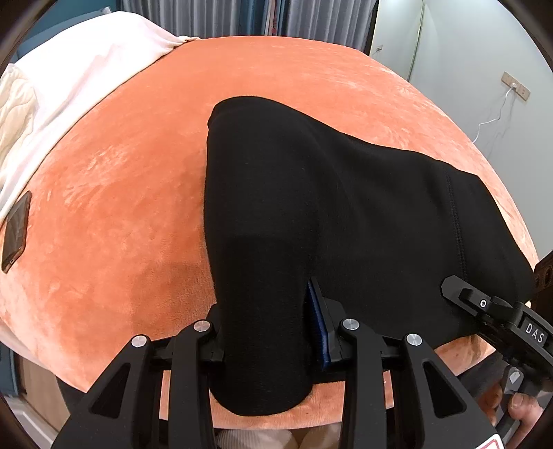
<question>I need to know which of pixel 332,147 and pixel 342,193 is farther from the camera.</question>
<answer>pixel 332,147</answer>
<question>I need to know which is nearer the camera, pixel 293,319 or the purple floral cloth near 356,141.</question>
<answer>not found</answer>
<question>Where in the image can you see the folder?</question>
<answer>not visible</answer>
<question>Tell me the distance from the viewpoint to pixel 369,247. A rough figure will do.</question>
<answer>17 cm</answer>
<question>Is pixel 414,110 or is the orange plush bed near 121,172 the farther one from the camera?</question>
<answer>pixel 414,110</answer>
